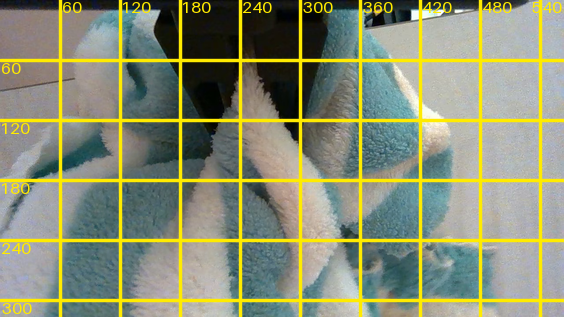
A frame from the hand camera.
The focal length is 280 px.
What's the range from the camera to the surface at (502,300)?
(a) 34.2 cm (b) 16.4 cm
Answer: (b) 16.4 cm
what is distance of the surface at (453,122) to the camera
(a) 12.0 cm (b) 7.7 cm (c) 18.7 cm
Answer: (c) 18.7 cm
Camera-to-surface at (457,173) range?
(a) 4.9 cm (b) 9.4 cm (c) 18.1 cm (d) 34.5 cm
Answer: (c) 18.1 cm
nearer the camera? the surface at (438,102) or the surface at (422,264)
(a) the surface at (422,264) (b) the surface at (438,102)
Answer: (a) the surface at (422,264)
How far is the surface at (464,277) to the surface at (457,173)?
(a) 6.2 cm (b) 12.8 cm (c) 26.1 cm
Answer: (a) 6.2 cm
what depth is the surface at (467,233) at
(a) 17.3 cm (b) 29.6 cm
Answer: (a) 17.3 cm
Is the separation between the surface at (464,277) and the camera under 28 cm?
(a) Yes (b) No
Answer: (a) Yes
